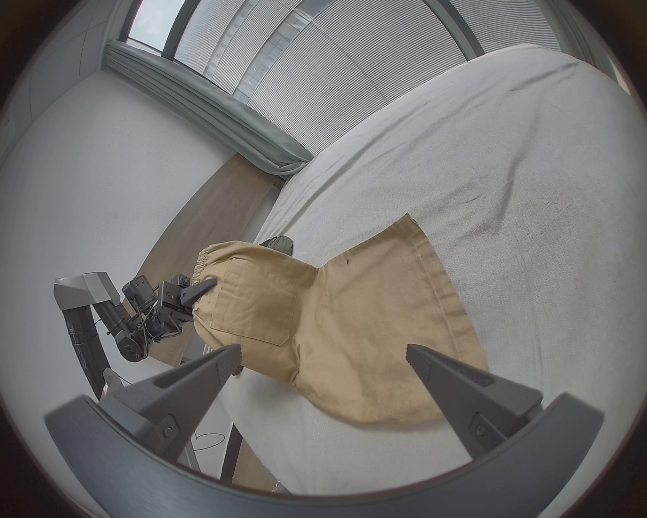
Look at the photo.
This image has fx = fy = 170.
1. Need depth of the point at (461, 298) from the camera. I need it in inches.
6.0
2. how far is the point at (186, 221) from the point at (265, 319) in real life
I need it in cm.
97.4
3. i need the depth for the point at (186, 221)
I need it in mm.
849
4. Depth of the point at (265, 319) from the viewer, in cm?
25.7
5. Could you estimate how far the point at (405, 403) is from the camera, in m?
0.137
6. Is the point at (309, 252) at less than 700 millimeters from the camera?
yes
